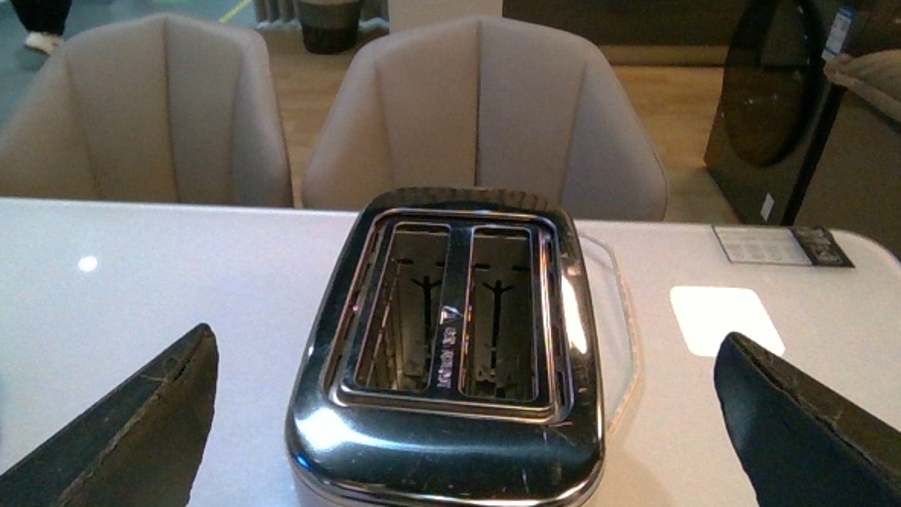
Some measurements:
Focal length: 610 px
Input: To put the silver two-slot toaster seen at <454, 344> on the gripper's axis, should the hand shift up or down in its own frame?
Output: You'd move down.
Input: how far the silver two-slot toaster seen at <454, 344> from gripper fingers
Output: Distance is 22.6 cm.
